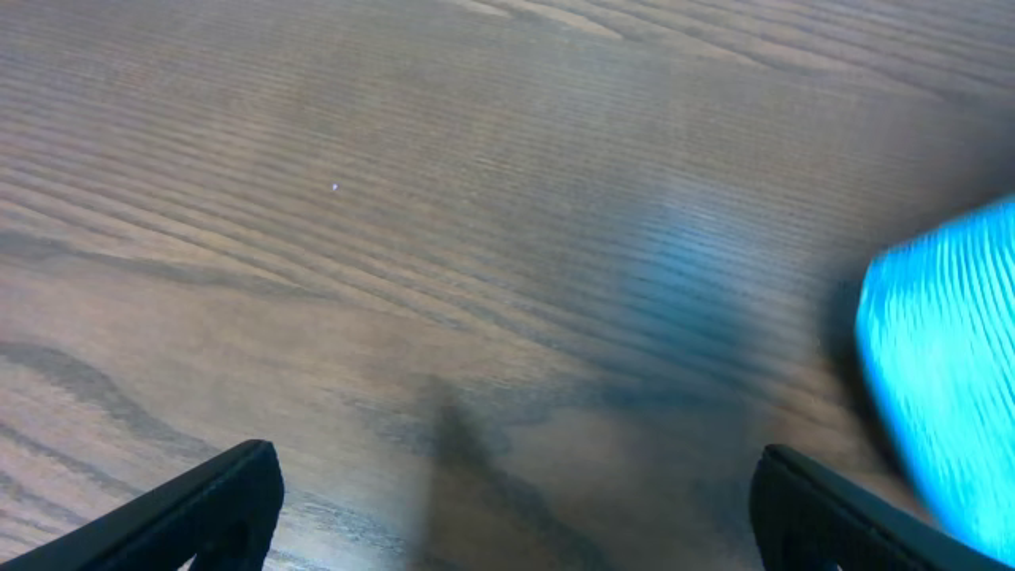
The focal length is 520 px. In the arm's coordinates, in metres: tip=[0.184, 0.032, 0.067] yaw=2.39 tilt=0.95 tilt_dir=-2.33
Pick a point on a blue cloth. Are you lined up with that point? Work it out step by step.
Blue cloth: pixel (936, 316)
Going straight down, the gripper lands at: (503, 507)
Offset right in the image ~ 0.122 m
Offset up in the image ~ 0.047 m
Image right, in the arm's axes = (cos(yaw), sin(yaw)) = (cos(2.39), sin(2.39)) = (-0.731, 0.683)
Image up, in the arm's axes = (-sin(yaw), cos(yaw)) = (-0.683, -0.731)
Move = offset right * image right + offset up * image up = 0.122 * (-0.731, 0.683) + 0.047 * (-0.683, -0.731) = (-0.121, 0.049) m
Target = tip + move = (0.184, 0.032) + (-0.121, 0.049) = (0.063, 0.081) m
Distance to move = sqrt((-0.121)**2 + 0.049**2) = 0.131 m
Lined up (within 0.02 m)? 0.131 >= 0.02, so no
